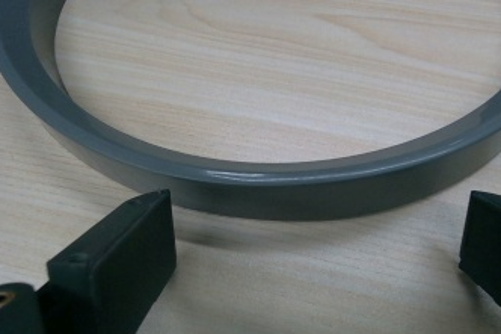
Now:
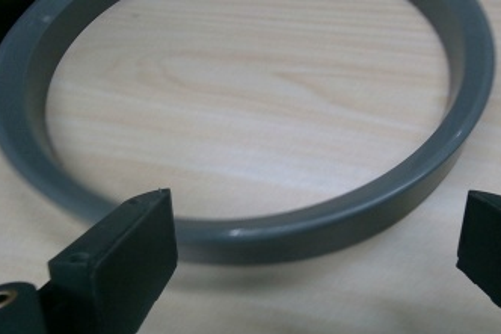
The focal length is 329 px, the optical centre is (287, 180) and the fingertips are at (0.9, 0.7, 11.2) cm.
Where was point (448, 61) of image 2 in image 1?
out of view
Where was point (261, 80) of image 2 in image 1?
[301, 22]
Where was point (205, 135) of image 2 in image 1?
[239, 77]
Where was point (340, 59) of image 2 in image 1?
[390, 3]
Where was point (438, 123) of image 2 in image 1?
out of view
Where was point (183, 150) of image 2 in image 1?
[213, 92]
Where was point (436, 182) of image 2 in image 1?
out of view
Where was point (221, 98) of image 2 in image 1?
[255, 40]
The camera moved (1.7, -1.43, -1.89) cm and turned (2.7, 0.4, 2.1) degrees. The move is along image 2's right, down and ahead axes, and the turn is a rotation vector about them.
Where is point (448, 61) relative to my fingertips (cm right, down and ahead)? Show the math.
Same point in image 1: out of view, so can't triangulate
Estimated depth ≈ 18.2 cm
Right of the camera = (x - centre x) · depth / focal length = (448 - 287) · 18.2 / 329 = 8.9 cm
Down from the camera = (y - centre y) · depth / focal length = (61 - 180) · 18.2 / 329 = -6.6 cm
From the fingertips = (right, down, depth) - fingertips = (8.9, -6.6, 18.2) - (0.9, 0.7, 11.2) = (8.0, -7.3, 7.0) cm
Would the fingertips close on that exact spot? no
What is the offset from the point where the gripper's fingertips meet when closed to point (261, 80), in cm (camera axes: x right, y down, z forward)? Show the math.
Same point in image 1: (301, 22)
Lens distortion: small
Corrected for the turn = (301, 22) rotated by (-2.7, -0.4, -2.1) degrees = (293, 40)
Disparity in y = 40 - 80 = -40 px
Pixels from centre = 40 - 180 = -140 px
Depth = (focal length · move down - pixels from centre · move ahead) / disparity = (329 · (-1.43) - (-140) · (-1.89)) / (-40) = (-470.47 - 264.6) / (-40) = -735.07 / (-40) = 18.4 cm
Right of the camera = (x - centre x) · depth / focal length = (261 - 287) · 18.4 / 329 = -1.5 cm
Down from the camera = (y - centre y) · depth / focal length = (80 - 180) · 18.4 / 329 = -5.6 cm
From the fingertips = (right, down, depth) - fingertips = (-1.5, -5.6, 18.4) - (0.9, 0.7, 11.2) = (-2.4, -6.3, 7.2) cm
Would the fingertips close on that exact spot? no
